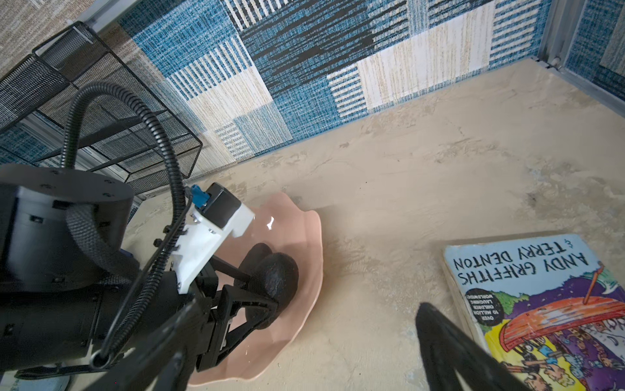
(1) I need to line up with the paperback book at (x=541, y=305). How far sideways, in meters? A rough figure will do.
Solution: right 0.21 meters
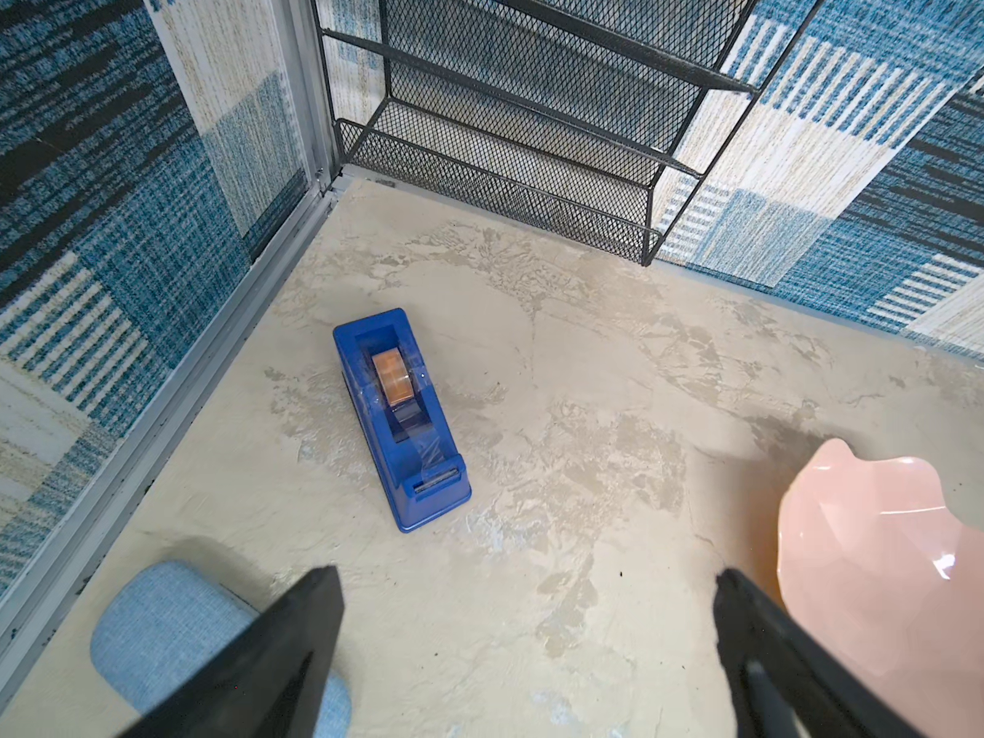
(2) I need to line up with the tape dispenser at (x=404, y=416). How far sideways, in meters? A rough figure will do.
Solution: left 0.09 meters
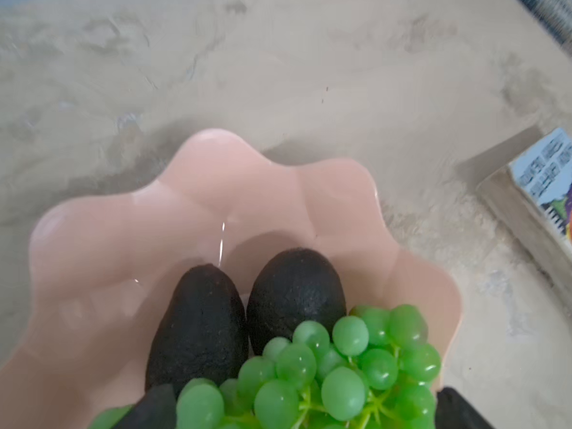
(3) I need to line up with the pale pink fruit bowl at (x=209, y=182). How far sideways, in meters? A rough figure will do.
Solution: left 0.06 meters
